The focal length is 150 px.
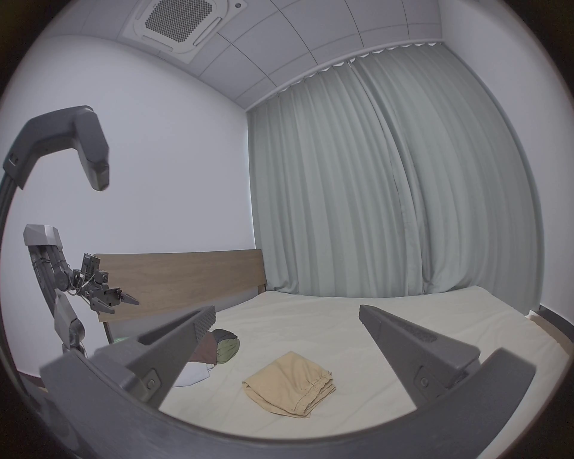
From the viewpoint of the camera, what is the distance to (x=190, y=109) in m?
1.20

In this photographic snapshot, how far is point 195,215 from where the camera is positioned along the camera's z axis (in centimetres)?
121.1

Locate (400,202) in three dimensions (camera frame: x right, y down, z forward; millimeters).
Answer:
(863, -208, 1007)

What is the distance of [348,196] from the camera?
1.26 metres

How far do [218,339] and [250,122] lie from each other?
243.1cm

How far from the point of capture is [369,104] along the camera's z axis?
1.09 m

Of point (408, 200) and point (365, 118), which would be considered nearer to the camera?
point (408, 200)

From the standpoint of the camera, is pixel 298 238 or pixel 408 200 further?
pixel 298 238

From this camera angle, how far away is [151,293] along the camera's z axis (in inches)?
29.73

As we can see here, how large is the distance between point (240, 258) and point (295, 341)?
3.212ft

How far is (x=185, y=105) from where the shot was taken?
1.15 metres

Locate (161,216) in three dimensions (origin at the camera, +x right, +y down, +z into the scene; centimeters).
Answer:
(-93.1, -10.4, 96.0)

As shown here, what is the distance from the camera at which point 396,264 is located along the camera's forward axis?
105.9 centimetres

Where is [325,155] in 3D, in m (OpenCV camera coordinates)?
(0.356, -0.686, 1.331)

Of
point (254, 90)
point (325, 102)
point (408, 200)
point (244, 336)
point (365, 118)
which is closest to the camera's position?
point (244, 336)

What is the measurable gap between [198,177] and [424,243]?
194.8cm

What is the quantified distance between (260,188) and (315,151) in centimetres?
72.0

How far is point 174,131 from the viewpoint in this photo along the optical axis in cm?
107.2

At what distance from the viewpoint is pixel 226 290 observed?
4.126 ft

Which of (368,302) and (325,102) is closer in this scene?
(368,302)

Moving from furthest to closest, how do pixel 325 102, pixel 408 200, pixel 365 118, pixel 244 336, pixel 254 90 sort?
pixel 254 90 → pixel 325 102 → pixel 365 118 → pixel 408 200 → pixel 244 336

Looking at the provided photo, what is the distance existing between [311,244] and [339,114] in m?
1.32

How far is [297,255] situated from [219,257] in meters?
0.73
